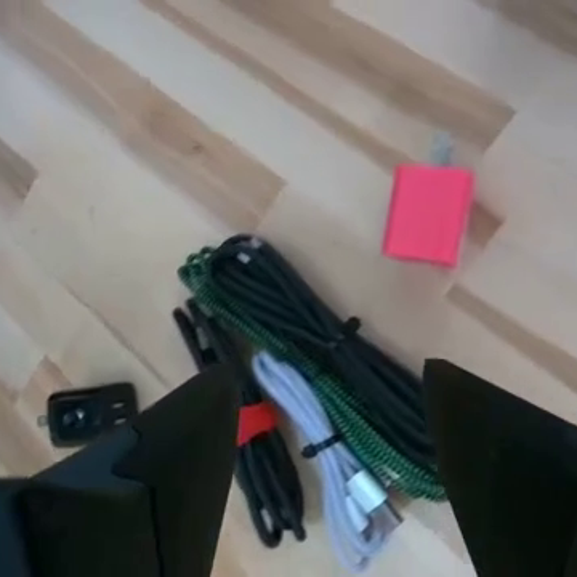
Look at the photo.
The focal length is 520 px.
breadth of the small red block at (431, 199) (mm) ... 33
the small red block at (431, 199) observed depth (mm) ... 219
